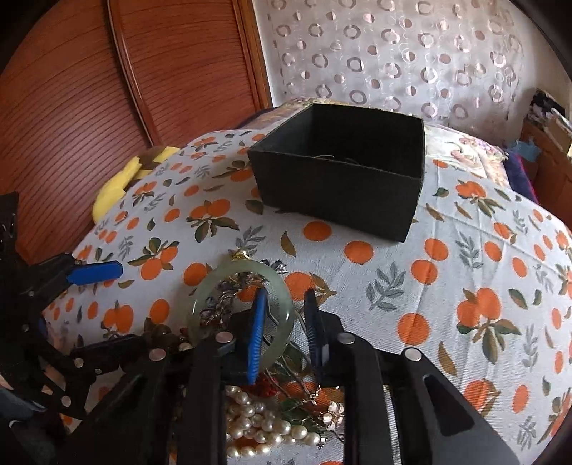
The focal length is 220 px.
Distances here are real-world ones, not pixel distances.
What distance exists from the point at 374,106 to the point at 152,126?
1777mm

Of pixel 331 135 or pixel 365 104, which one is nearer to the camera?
pixel 331 135

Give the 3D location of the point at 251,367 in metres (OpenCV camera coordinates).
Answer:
(-0.012, 0.044, 0.067)

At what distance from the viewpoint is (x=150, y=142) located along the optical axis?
0.704m

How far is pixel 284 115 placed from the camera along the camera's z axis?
101.7 cm

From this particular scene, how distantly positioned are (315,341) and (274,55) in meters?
2.376

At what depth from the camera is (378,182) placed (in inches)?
4.74

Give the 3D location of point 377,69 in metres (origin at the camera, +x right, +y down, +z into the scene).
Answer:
(0.772, -1.436, 1.297)

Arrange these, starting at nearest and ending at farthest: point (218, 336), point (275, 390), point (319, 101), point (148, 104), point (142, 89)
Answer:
point (218, 336)
point (275, 390)
point (142, 89)
point (148, 104)
point (319, 101)

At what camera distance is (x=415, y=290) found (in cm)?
12.2

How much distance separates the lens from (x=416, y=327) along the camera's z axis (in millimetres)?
107

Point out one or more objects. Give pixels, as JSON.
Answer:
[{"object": "pearl necklace", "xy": [260, 426]}, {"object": "jade bangle", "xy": [243, 307]}]

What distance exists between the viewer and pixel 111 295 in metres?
0.160

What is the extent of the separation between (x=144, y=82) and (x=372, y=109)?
0.854 meters

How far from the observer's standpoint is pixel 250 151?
155mm

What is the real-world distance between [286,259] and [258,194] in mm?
84

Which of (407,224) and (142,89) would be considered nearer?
(407,224)

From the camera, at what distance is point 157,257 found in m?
0.181
